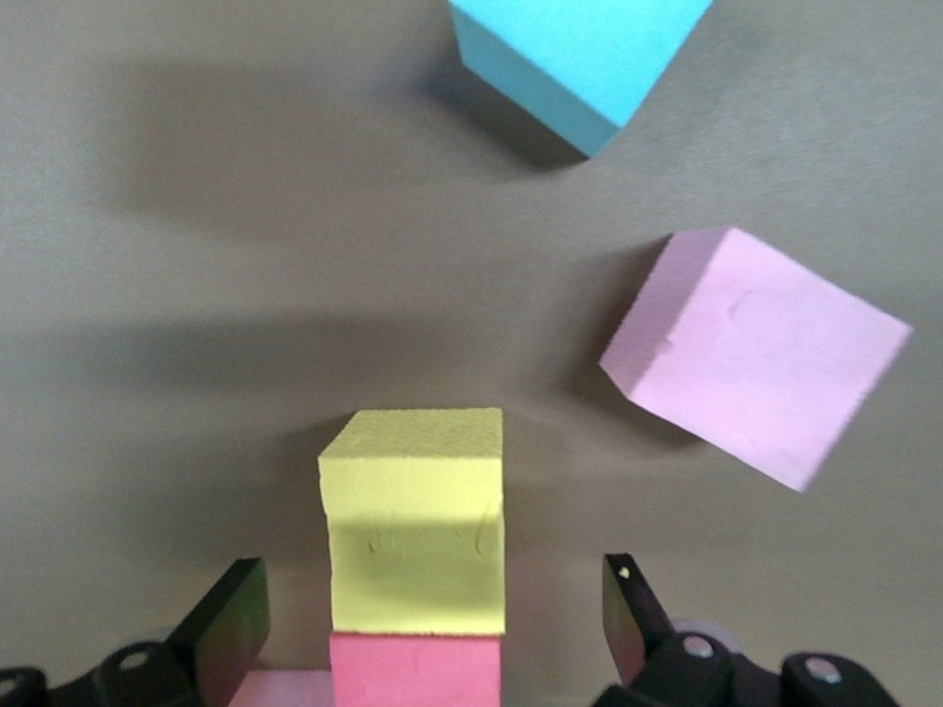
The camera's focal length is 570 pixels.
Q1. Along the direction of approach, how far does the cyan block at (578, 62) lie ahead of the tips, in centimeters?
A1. ~1 centimeter

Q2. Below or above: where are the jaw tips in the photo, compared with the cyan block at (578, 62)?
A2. below

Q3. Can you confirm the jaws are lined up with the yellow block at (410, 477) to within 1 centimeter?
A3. no

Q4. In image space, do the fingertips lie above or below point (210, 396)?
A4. below

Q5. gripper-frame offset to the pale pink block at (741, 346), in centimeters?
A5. 9 centimeters to the right; 6 centimeters up; 1 centimeter forward

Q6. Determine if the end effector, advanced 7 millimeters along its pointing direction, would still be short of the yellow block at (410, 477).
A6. yes

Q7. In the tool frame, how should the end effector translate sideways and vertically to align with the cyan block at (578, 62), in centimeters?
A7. 4 centimeters to the right; 14 centimeters up

